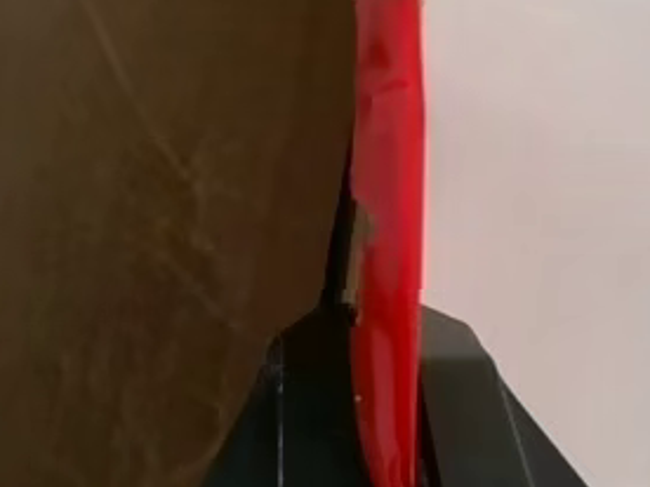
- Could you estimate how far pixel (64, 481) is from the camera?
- I'd say 4.3 in.
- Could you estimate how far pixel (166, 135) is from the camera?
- It's roughly 4.3 in from the lens.
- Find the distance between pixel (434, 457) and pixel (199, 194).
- approx 2.2 in
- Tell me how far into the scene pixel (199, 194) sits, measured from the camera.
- Maybe 4.3 in.
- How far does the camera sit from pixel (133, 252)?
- Around 4.4 in.
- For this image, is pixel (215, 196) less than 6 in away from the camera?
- Yes
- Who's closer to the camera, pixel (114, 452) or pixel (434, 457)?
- Pretty sure it's pixel (434, 457).
